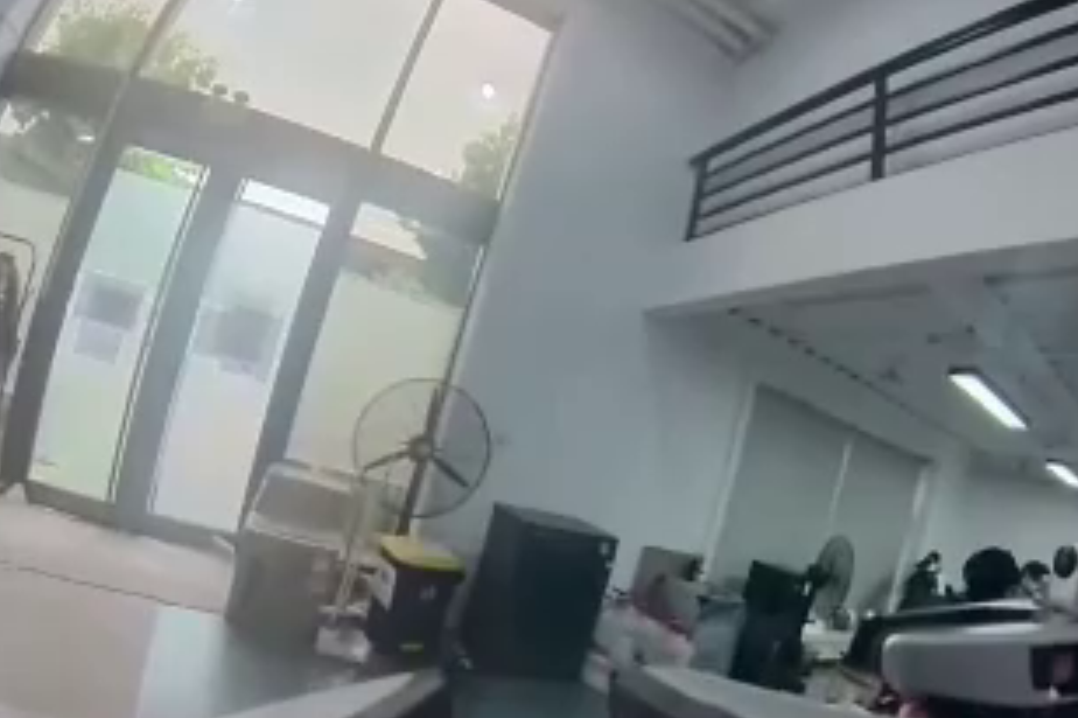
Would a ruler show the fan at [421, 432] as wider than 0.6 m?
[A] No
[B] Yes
[B] Yes

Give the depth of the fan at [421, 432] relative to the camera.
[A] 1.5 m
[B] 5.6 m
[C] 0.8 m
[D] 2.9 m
[D] 2.9 m

